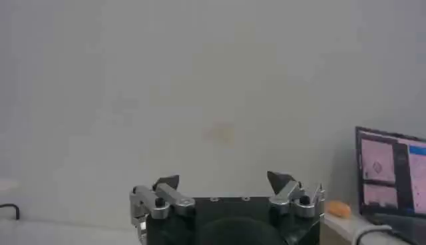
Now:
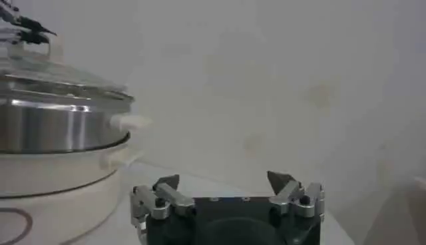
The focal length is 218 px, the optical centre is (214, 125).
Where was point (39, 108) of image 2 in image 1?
out of view
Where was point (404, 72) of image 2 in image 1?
[287, 111]
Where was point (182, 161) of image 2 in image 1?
[85, 212]
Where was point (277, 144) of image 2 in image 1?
[186, 183]
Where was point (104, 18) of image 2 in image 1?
out of view
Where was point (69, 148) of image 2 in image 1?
out of view
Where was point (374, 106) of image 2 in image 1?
[268, 141]
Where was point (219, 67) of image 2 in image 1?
[122, 110]
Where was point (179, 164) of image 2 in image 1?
[81, 216]
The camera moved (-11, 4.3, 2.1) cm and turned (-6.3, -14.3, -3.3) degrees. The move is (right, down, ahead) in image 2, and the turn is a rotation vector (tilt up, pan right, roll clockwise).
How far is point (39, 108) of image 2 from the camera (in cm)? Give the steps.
In image 1: out of view, so can't triangulate
Estimated depth ≈ 24.8 cm
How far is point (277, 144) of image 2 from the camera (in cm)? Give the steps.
In image 1: (186, 183)
Lens distortion: small
With the camera's turn undone = (186, 183) rotated by (6.3, 14.3, 3.3) degrees = (238, 158)
Shift in x = 238 - 277 = -39 px
Pixels from centre = 238 - 214 = 24 px
Depth = (focal length · move right - pixels from centre · move ahead) / shift = (218 · (-11) - 24 · 2.1) / (-39) = (-2398 - 50.4) / (-39) = -2448.4 / (-39) = 62.8 cm
